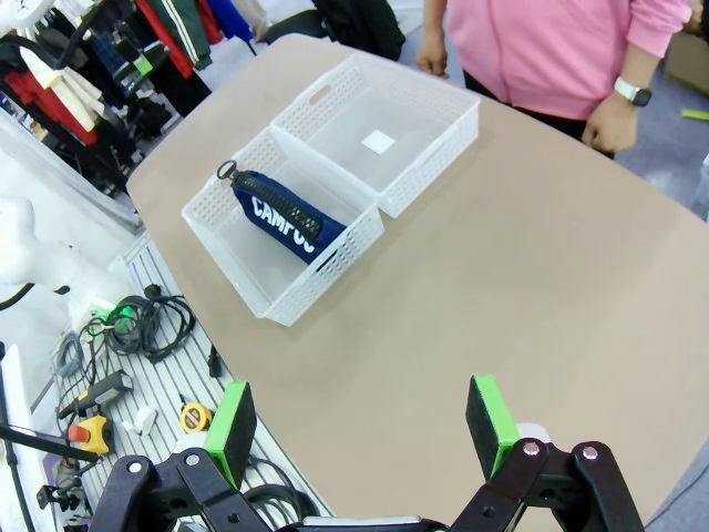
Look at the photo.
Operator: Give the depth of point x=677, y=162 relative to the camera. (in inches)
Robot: 51.2
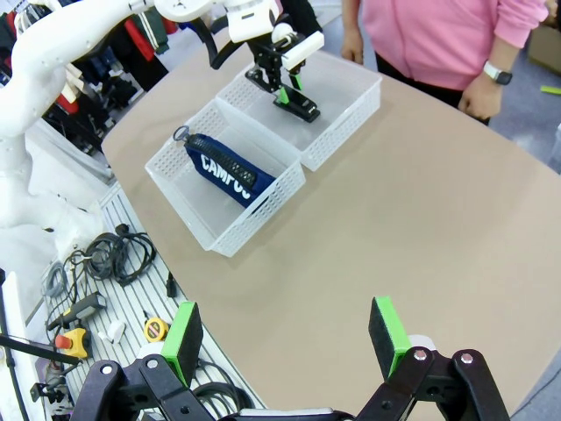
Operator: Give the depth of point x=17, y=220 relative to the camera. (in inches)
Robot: 24.9
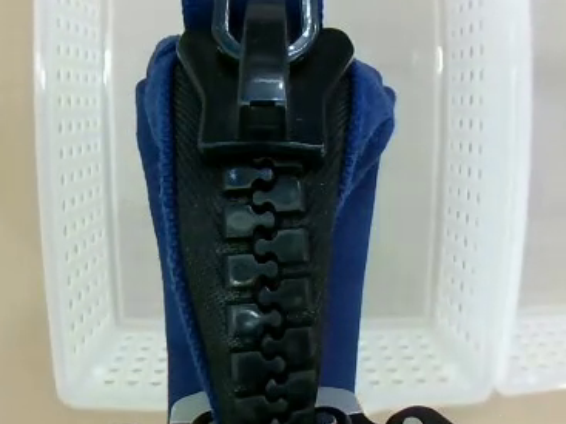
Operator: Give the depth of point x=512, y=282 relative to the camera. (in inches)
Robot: 9.7
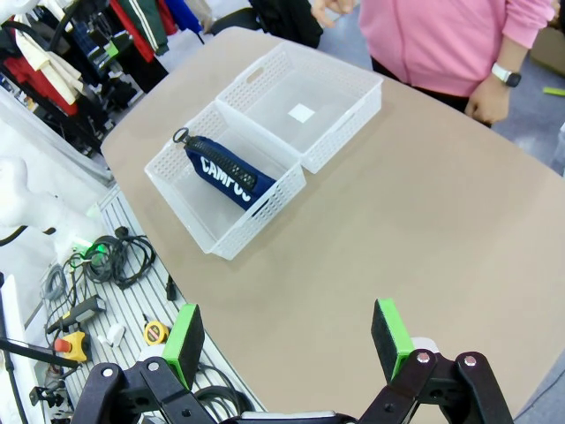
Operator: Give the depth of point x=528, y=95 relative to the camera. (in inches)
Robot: 55.1
